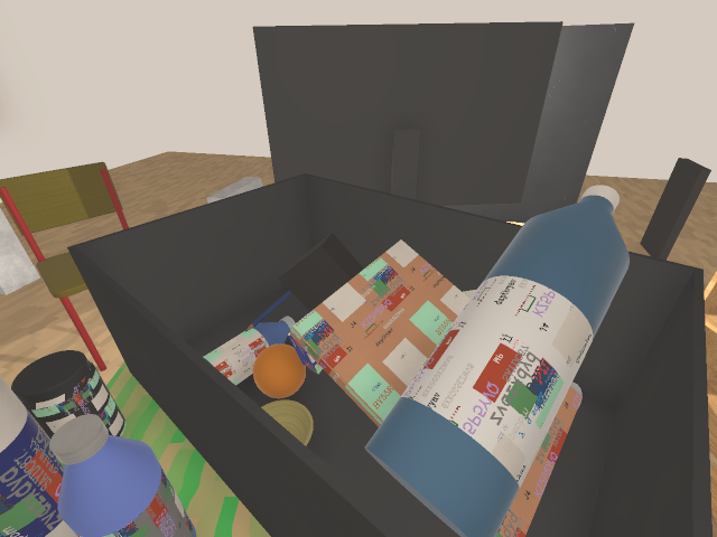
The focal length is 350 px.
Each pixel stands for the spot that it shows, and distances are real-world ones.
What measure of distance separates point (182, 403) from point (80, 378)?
0.125 meters

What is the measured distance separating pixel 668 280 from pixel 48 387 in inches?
26.30

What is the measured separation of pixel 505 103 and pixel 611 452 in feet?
2.186

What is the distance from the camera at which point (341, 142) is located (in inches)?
30.42

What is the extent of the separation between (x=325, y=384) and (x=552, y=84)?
852mm

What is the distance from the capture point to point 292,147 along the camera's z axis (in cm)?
77.2

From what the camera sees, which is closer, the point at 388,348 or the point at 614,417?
the point at 388,348

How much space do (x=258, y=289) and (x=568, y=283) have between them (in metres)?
0.560

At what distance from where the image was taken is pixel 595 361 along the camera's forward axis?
1.534 feet

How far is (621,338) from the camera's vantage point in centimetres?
43.4

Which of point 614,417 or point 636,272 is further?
point 614,417

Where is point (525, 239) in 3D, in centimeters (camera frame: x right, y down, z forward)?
(13.5, -2.3, 28.0)

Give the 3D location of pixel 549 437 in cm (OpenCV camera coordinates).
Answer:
(16.3, 14.5, 29.8)

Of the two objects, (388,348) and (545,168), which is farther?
(545,168)

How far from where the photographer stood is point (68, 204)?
167.3cm

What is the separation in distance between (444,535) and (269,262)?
508 mm

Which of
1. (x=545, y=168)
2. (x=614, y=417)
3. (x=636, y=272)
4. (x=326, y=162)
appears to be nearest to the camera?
(x=636, y=272)

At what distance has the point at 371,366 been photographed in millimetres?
293

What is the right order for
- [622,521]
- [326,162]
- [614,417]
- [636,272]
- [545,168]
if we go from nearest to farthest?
[622,521] → [636,272] → [614,417] → [326,162] → [545,168]

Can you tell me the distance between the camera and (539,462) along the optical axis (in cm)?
28.4

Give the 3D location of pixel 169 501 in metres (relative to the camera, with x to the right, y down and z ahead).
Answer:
(-0.163, 0.202, 0.301)

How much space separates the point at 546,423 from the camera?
0.700 feet

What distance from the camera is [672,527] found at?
0.606 feet
